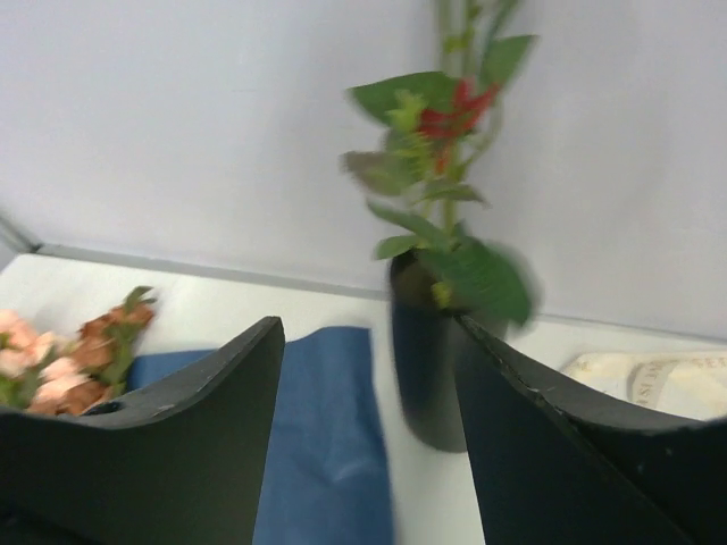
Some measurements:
Say the depth of the vase located at [424, 363]. Measure in cm. Number only.
30.4
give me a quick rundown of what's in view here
two dark gripper fingers reach over a white table with a dark vase of green leaves and a red flower standing near the back. a dark blue cloth lies flat to the left of it, with some peach and brownish flowers beyond that at the left edge. there's something cream-coloured on the right, and a plain pale wall or panel behind everything.
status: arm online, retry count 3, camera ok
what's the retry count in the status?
3
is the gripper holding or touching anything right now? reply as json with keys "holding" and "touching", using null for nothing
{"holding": null, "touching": null}
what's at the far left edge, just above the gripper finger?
a bunch of peach and brownish flowers
